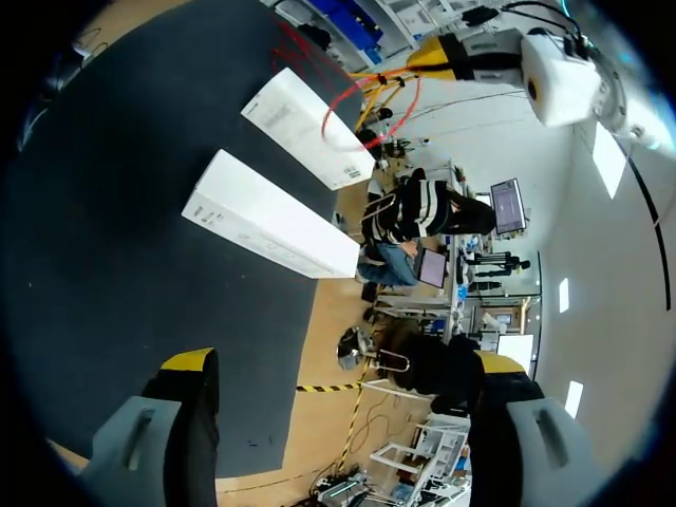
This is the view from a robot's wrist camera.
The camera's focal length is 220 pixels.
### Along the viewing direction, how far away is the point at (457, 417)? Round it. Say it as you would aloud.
three hundred sixteen centimetres

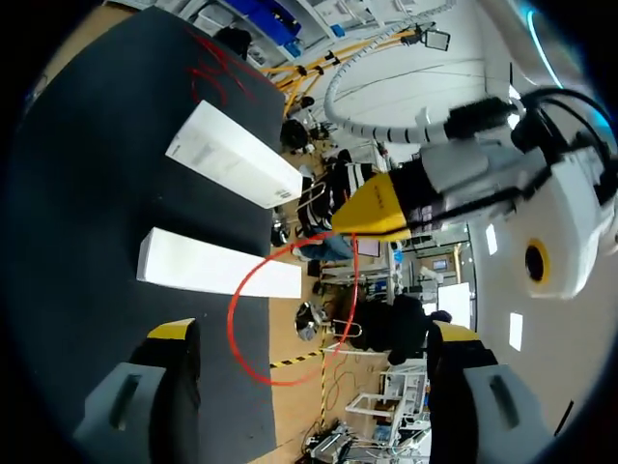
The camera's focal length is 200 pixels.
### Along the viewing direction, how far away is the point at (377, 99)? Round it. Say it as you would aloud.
two hundred seventeen centimetres

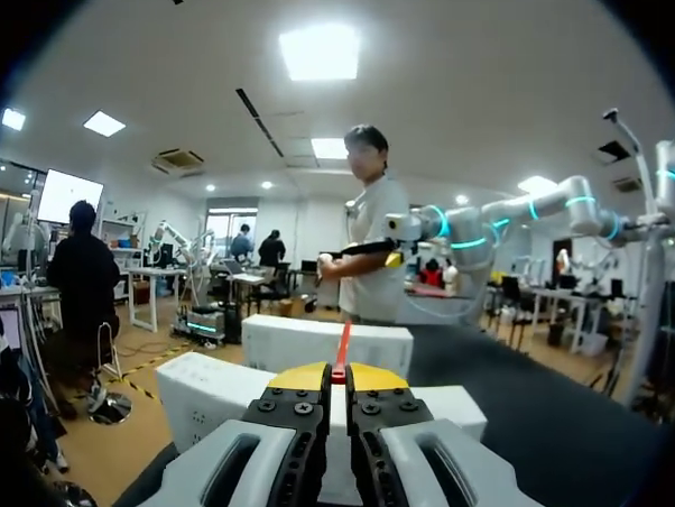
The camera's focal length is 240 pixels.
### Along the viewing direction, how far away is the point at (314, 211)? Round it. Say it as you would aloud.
five hundred twenty-six centimetres

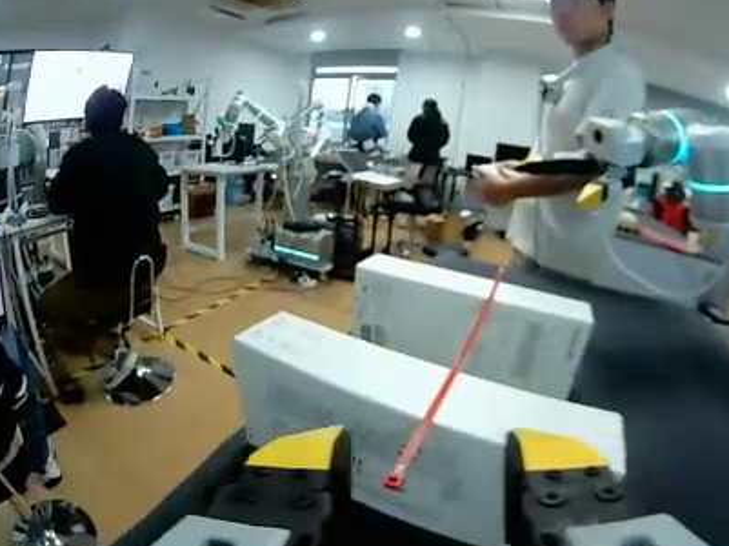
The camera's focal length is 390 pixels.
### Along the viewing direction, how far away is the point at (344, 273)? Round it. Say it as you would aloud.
two hundred ninety-one centimetres

